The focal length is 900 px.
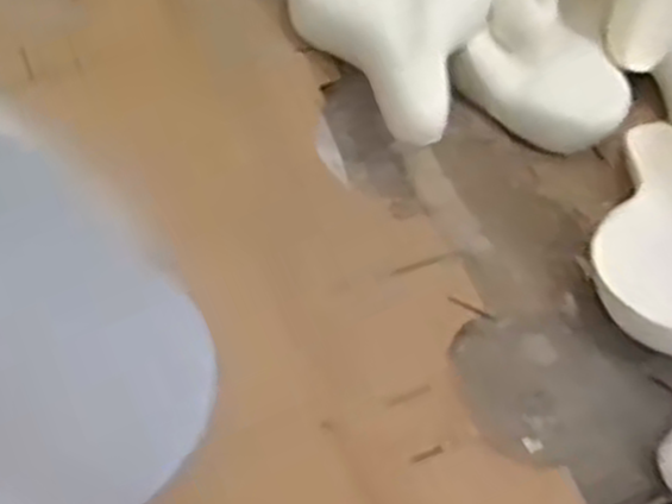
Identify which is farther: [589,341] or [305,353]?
[589,341]

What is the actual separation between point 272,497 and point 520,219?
1.233 ft

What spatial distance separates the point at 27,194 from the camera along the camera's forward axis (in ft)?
2.65

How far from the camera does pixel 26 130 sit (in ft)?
2.62

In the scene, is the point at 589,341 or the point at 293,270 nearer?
the point at 293,270

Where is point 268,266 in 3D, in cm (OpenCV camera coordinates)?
(-5.8, 1.2, 76.2)

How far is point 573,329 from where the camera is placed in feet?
2.83

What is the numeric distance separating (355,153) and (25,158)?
1.049ft

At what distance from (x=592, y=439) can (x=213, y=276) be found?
1.075 ft

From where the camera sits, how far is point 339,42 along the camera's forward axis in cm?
88.5

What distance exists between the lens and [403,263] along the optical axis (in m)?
0.80

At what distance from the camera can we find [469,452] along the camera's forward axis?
76.4 centimetres

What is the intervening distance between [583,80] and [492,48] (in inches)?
3.58

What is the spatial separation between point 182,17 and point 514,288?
1.281ft

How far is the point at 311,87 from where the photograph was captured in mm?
884

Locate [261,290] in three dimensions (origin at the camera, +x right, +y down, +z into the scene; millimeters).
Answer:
(-63, 31, 752)

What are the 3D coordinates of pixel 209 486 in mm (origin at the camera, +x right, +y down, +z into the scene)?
(-98, 177, 703)

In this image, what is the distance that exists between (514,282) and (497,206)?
0.09 metres

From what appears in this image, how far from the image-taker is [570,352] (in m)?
0.83

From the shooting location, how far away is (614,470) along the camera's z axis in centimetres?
80.8
